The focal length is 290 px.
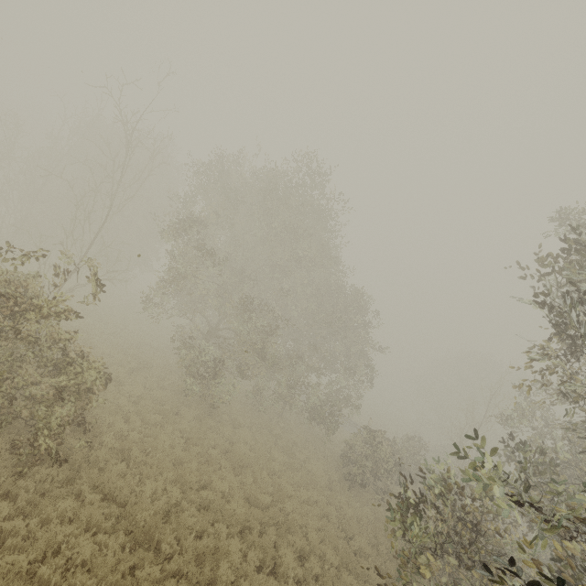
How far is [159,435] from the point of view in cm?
1145

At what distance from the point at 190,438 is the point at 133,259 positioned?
24.4 meters

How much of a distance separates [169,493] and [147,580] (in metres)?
2.50

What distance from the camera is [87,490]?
7.91 metres

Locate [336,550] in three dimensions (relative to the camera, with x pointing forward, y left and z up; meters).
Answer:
(11.12, -1.65, -9.78)

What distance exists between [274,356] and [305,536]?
8035 mm

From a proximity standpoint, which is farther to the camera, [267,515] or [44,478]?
[267,515]

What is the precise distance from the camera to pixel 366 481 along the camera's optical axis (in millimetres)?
18359

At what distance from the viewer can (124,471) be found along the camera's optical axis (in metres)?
9.35

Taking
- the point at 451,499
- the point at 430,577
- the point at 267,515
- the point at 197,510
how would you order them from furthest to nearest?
1. the point at 267,515
2. the point at 197,510
3. the point at 451,499
4. the point at 430,577

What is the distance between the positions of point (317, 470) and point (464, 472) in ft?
41.3

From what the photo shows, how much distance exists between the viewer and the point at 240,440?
49.7ft

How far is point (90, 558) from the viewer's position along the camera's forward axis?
21.6ft

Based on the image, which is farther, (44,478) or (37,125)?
(37,125)

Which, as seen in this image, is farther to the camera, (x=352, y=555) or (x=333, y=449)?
(x=333, y=449)

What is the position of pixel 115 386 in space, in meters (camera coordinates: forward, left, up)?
(14.02, 8.48, -4.49)

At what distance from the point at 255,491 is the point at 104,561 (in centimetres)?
580

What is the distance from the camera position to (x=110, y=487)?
8594mm

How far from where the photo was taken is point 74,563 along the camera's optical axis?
6094mm

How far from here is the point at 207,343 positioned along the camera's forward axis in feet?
60.0

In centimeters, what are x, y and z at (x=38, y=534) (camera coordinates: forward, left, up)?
(645, 559, -531)

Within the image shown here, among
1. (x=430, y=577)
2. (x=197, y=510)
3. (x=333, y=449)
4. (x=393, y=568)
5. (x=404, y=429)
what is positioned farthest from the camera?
(x=404, y=429)

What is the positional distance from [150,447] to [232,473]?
3484 millimetres
